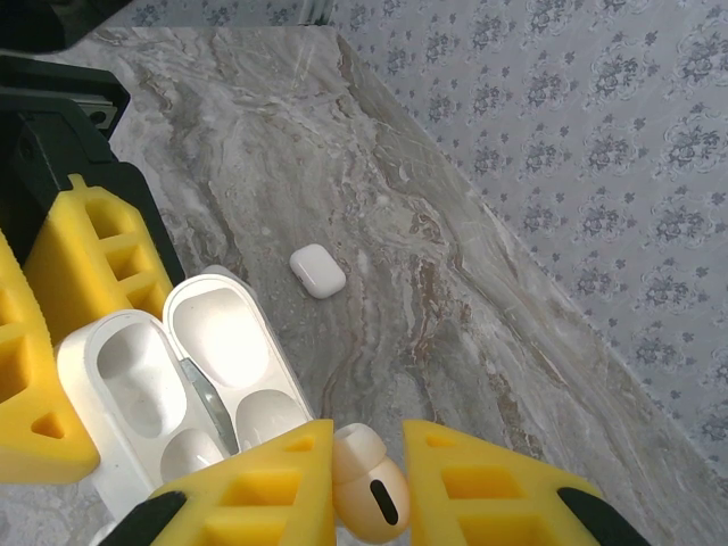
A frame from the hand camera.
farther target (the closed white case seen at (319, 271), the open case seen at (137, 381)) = closed white case
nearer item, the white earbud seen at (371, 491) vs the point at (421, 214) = white earbud seen at (371, 491)
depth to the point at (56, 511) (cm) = 29.5
